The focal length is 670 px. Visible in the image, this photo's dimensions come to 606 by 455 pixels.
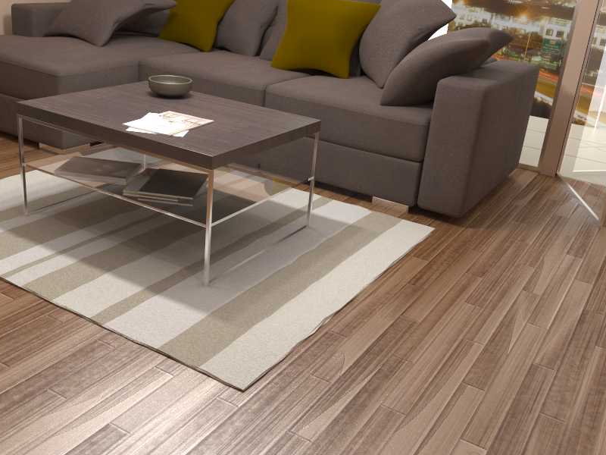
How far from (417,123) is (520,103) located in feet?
2.94

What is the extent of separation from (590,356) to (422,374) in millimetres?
694

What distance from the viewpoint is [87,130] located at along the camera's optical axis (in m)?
2.81

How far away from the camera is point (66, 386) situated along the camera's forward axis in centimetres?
206

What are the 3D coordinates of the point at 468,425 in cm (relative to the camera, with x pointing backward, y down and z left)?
(-209, 61, -51)

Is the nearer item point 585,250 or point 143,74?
point 585,250

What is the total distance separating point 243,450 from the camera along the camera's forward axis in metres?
1.88

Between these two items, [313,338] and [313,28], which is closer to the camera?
[313,338]

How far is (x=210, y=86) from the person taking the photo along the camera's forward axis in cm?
413

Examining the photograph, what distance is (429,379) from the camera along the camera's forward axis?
2292 mm

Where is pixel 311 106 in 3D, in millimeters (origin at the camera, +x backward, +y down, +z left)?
(-3815, -688, -49)

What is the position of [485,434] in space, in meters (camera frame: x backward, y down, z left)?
(-2.06, 0.62, -0.55)

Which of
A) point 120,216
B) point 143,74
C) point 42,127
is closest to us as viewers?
point 120,216

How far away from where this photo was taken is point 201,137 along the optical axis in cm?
273

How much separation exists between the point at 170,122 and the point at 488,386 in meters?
1.66

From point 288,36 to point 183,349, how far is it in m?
2.70

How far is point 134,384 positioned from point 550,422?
51.6 inches

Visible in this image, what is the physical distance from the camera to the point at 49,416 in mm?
1926

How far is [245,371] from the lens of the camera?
2212 mm

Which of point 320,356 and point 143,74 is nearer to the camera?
point 320,356

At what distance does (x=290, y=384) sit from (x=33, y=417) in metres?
0.78

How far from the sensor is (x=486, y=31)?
367 centimetres

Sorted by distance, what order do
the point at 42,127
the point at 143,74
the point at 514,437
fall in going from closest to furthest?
the point at 514,437
the point at 42,127
the point at 143,74
